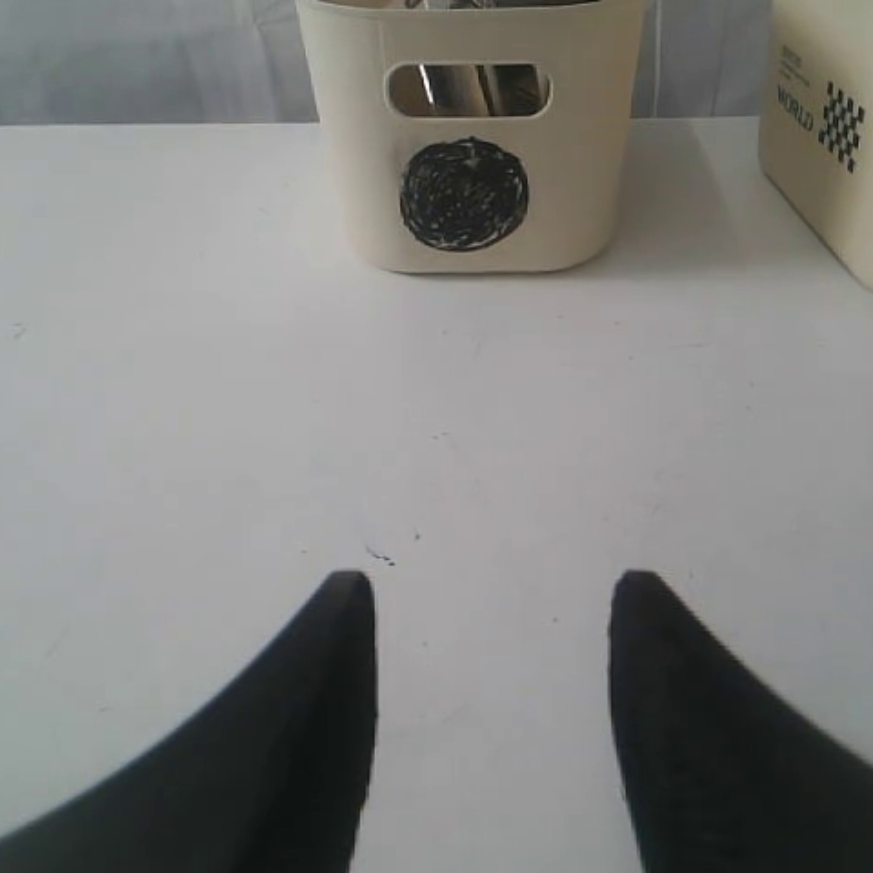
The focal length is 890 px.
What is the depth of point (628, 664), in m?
0.106
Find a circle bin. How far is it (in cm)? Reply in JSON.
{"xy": [470, 191], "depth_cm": 45.8}
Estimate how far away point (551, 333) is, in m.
0.454
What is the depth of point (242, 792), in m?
0.069
